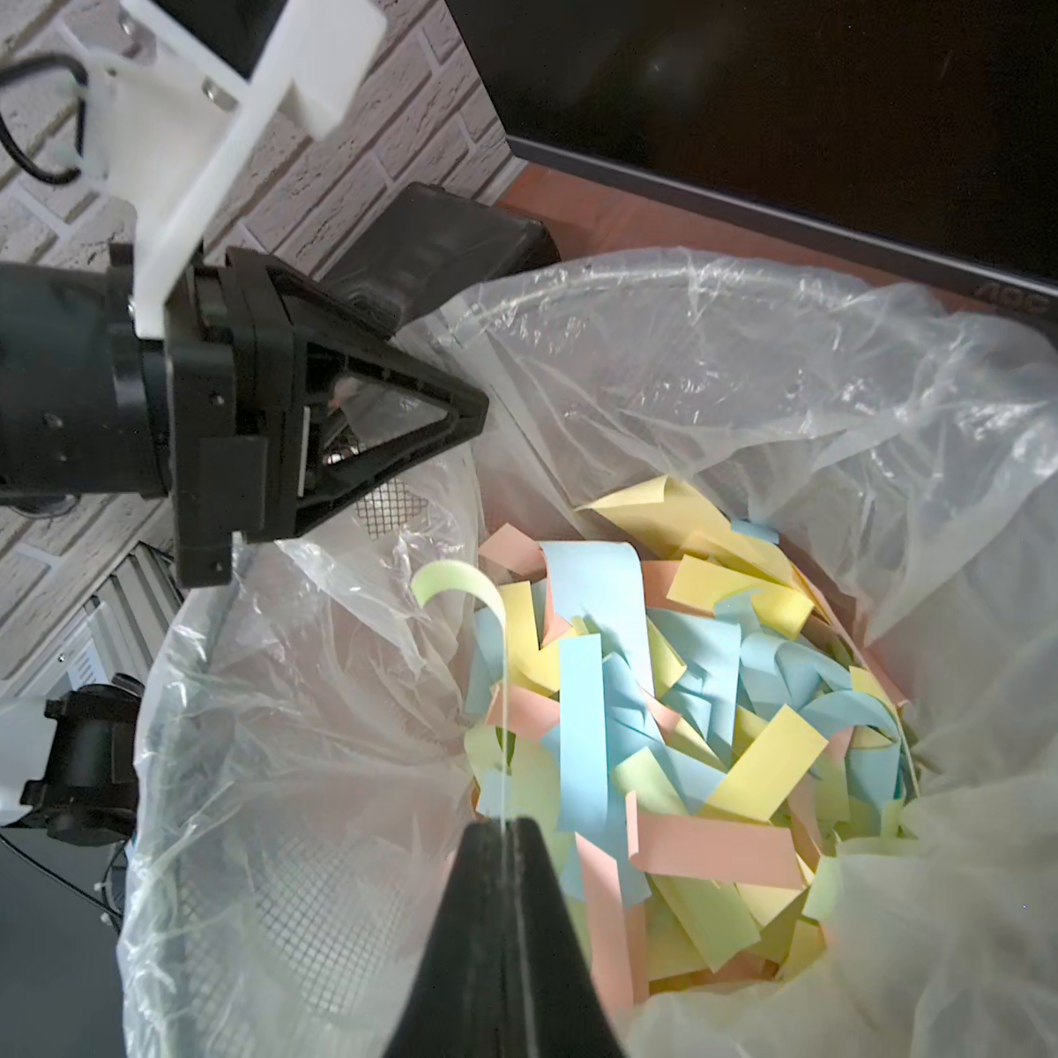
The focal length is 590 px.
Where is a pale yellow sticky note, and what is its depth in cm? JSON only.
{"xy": [771, 765], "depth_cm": 21.7}
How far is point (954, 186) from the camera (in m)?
0.200
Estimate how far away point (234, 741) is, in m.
0.187
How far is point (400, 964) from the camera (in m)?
0.199
